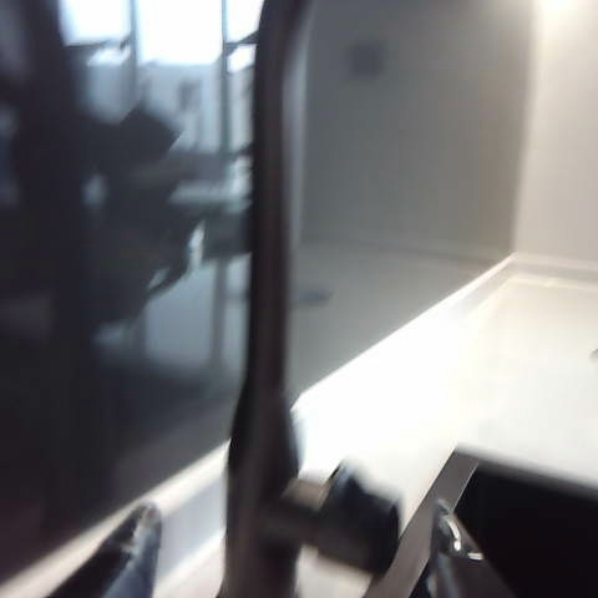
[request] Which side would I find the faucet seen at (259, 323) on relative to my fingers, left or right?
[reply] To line up with the faucet seen at (259, 323), the gripper must shift left.
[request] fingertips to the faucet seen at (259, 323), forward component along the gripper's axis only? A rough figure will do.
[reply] The forward offset of the faucet seen at (259, 323) from the gripper's fingertips along the gripper's pointing direction is 17 cm.
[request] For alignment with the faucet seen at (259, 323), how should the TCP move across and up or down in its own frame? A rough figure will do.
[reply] The in-plane displacement from the gripper axis to the faucet seen at (259, 323) amounts to 4 cm to the left and 7 cm down.
